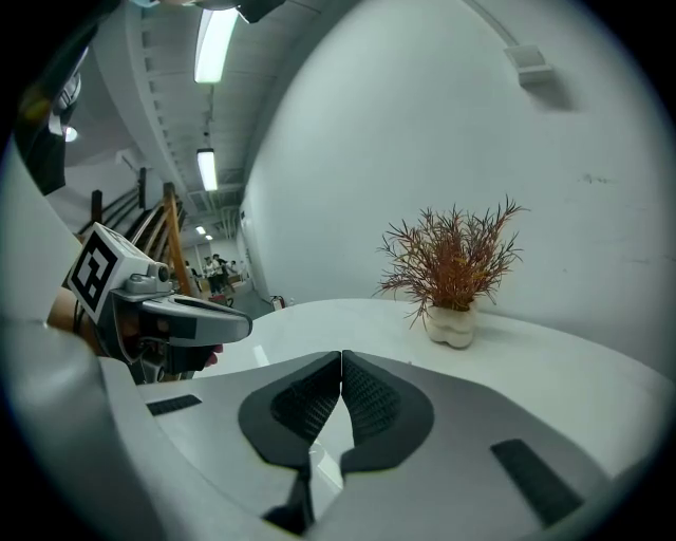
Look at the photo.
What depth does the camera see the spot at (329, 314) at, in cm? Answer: Roughly 51.2 centimeters.
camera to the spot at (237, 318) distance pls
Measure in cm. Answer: Roughly 13.6 centimeters.
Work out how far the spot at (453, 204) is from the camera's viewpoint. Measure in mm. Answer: Roughly 335 millimeters.
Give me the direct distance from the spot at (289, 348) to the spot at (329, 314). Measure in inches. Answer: Roughly 7.1 inches.
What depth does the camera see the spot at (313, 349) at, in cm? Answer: Roughly 34.6 centimeters.
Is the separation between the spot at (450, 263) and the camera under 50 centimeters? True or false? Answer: True.
